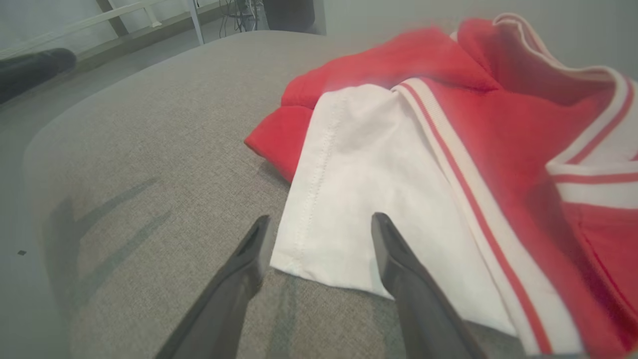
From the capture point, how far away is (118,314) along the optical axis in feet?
0.464

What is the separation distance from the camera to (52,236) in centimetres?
19.2

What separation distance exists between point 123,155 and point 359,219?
0.793 feet

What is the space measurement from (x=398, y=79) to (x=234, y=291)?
0.149 m

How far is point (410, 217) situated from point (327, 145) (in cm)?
6.2

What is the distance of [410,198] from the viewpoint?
12.4cm

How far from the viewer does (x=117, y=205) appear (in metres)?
0.197

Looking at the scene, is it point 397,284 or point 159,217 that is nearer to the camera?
point 397,284

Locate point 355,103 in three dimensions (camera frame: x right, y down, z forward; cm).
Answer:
(2.2, -4.4, 14.6)

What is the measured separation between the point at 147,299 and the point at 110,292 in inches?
1.25

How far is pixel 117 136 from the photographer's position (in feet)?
0.867

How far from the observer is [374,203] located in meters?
0.132

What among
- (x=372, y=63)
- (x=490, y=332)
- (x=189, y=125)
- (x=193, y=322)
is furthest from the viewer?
(x=189, y=125)

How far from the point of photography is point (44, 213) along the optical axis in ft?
0.686

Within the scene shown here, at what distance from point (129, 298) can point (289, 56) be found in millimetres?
340

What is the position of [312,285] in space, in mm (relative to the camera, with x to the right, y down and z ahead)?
(-3, 56, 127)

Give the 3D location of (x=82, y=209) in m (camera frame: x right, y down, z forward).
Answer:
(-0.200, 0.027, 0.202)

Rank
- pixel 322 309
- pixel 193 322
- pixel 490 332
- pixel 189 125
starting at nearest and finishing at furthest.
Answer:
pixel 193 322, pixel 490 332, pixel 322 309, pixel 189 125

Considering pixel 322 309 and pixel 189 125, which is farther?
pixel 189 125

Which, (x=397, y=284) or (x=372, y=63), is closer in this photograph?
(x=397, y=284)

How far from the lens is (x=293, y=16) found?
1.150 m

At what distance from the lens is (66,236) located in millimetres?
189

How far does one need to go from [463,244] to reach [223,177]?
0.537 feet
